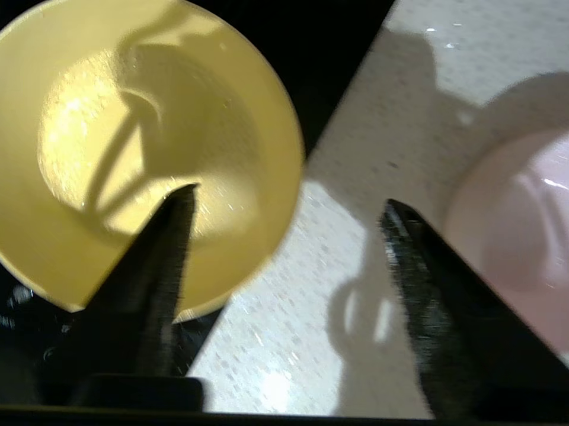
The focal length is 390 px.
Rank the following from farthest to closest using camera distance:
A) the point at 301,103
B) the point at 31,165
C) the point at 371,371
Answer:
the point at 371,371 → the point at 301,103 → the point at 31,165

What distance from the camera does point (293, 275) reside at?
9.17 inches

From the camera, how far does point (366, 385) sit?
0.266m

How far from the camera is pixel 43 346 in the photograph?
0.625 ft

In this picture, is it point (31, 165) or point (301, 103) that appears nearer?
point (31, 165)

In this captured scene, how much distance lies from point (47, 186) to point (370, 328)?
8.07 inches

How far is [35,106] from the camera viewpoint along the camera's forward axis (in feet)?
0.507

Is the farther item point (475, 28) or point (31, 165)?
point (475, 28)

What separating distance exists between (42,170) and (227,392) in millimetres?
174

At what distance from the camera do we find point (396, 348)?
0.262 m

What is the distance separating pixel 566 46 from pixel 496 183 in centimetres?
8.9

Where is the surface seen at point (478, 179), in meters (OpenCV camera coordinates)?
(0.110, -0.019, 0.228)

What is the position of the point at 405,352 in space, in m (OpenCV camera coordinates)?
(0.081, 0.095, 0.264)

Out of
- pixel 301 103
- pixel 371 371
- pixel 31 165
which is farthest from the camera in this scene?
pixel 371 371

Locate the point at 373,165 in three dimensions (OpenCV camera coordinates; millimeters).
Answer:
(50, -27, 224)

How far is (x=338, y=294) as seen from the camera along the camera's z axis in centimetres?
24.3

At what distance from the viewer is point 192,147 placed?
0.181m

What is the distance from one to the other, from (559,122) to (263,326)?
21.5 centimetres

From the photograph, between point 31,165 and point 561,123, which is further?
point 561,123

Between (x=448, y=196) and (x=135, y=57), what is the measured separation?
7.38 inches

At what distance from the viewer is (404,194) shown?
0.762ft

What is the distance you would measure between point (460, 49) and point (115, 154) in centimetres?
18.8

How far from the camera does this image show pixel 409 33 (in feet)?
0.683
